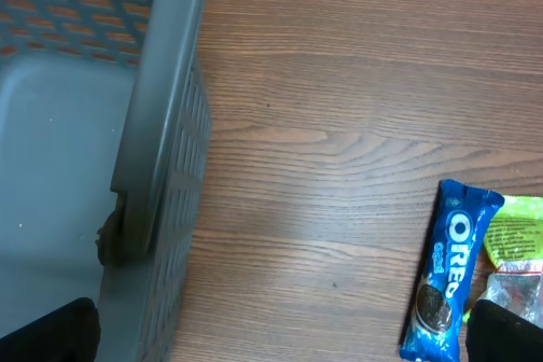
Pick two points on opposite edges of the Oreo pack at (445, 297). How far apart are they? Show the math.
Physical span ≈ 18.7 cm
Endpoints: (430, 360), (473, 188)
Span in the image = √((473 - 430)² + (360 - 188)²) = 177 px
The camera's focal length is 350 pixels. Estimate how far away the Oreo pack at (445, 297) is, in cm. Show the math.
Distance = focal length · physical span / span in the image = 350 · 18.7 / 177 = 37.0 cm
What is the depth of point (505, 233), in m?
0.367
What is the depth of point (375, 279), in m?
0.391
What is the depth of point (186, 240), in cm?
34.2
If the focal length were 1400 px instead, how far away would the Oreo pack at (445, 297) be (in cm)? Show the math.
Distance = focal length · physical span / span in the image = 1400 · 18.7 / 177 = 147.9 cm
